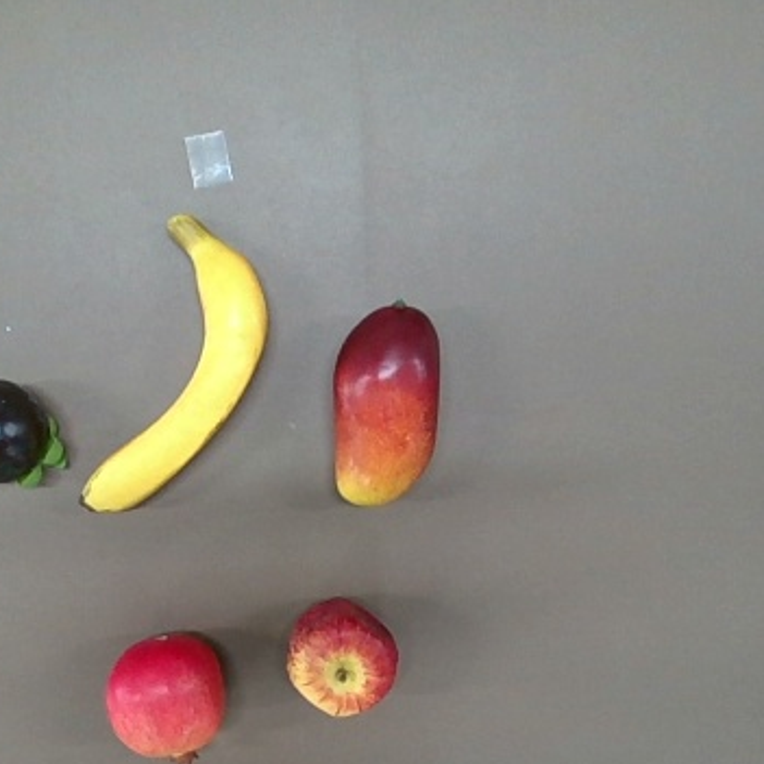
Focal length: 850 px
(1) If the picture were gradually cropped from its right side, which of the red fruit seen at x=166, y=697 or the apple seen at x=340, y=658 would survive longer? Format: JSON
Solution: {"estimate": "the red fruit"}
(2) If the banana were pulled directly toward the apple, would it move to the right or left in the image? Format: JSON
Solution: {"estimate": "right"}
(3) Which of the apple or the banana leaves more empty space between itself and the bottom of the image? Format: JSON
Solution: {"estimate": "the banana"}
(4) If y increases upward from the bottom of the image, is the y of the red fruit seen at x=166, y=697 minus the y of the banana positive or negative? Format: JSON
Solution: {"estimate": "negative"}
